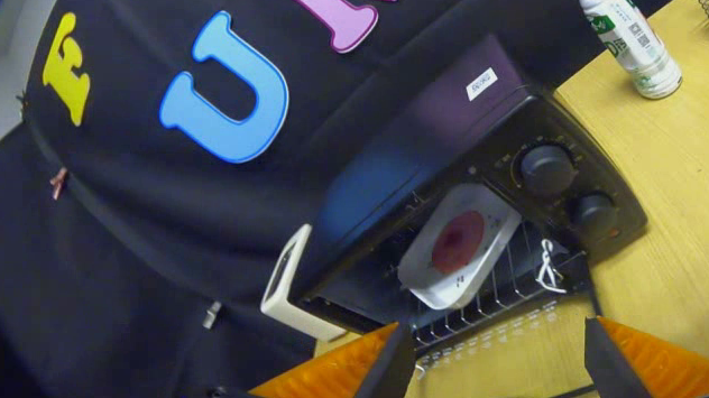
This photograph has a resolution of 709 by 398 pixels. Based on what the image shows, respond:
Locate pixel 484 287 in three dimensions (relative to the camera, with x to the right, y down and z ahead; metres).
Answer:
(0.117, 0.098, 0.323)

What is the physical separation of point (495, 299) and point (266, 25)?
702mm

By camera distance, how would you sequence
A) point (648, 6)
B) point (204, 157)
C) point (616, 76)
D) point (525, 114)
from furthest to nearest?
point (204, 157), point (648, 6), point (616, 76), point (525, 114)

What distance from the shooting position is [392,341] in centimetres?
13.7

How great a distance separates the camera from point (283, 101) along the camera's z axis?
0.754 meters

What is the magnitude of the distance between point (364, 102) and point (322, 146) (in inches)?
5.62

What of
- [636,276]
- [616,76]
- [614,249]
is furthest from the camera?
[616,76]

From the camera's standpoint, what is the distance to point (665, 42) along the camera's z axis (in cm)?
34.9

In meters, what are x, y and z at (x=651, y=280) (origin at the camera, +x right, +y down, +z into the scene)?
(0.222, 0.082, 0.212)

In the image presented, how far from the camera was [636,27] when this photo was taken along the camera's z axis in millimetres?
260

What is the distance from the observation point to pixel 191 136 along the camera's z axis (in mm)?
834

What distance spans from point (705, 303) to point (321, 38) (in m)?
0.749

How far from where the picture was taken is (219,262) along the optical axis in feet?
3.008

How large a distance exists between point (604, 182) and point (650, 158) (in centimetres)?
14.1

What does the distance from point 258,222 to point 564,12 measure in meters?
0.876

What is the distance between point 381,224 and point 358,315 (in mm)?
172

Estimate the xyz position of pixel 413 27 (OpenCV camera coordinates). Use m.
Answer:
(0.087, -0.369, 0.622)

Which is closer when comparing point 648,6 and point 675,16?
point 675,16

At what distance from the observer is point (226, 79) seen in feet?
2.453

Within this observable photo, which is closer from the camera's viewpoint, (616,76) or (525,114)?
(525,114)

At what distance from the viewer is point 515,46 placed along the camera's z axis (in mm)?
599

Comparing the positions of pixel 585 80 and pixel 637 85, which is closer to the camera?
pixel 637 85

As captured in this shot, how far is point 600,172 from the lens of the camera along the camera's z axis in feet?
0.686
